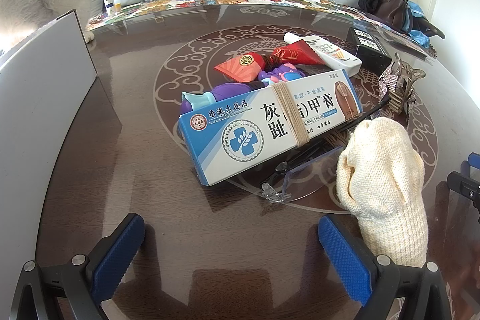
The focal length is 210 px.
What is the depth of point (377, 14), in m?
0.781
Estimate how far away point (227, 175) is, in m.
0.109
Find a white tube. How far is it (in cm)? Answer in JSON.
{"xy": [329, 53], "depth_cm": 21.6}
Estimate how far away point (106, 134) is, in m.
0.158
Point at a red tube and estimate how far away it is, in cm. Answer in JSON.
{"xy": [269, 61], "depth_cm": 18.3}
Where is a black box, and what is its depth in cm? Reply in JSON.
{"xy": [370, 48], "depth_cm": 20.7}
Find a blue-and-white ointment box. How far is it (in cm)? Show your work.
Location: (262, 122)
Endpoints: (258, 89), (284, 152)
Size in the image = √((284 - 258)² + (152 - 89)²) = 68 px
Real size ≈ 4.1 cm
Depth = focal length × real size / size in the image = 210 × 4.1 / 68 = 12.7 cm
